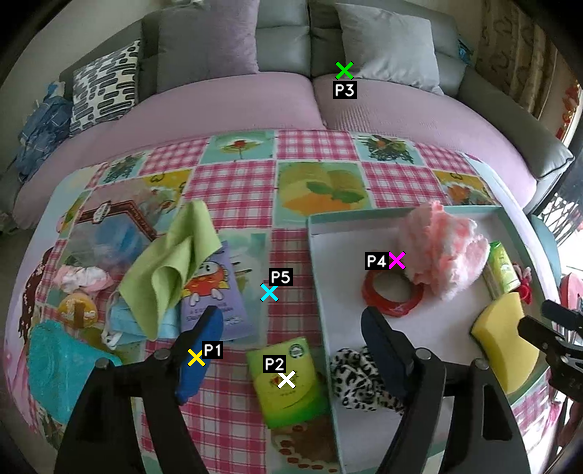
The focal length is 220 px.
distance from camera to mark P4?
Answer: Looks like 19.2 centimetres.
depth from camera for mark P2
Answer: Looks like 14.0 centimetres.
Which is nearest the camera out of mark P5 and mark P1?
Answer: The closer one is mark P1.
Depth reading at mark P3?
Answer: I'd estimate 64.6 centimetres.
